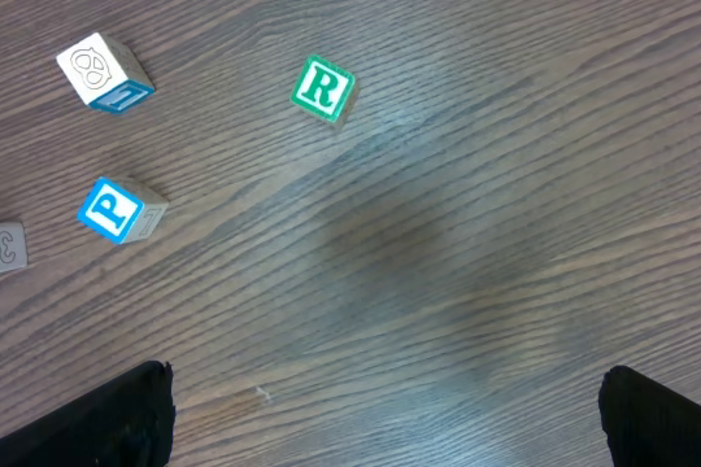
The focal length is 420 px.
Q1. Quick one: is the white-faced cube at (100,66) leftward of the tool tip? Return a boolean.
A1. true

Q2. Looking down the gripper's axis, how far ahead of the tips is the white-faced cube at (100,66)? Reply in plain English.
A2. Only counting the approach direction, the white-faced cube at (100,66) is forward of the fingertip plane by 6.9 in.

Q3. on the wrist cam picture how far up or down is the white-faced cube at (100,66) from where the fingers aim
Reply in plain English.
A3. The up/down move of the end effector in its own frame that lines it up with the white-faced cube at (100,66) is 2.3 in up.

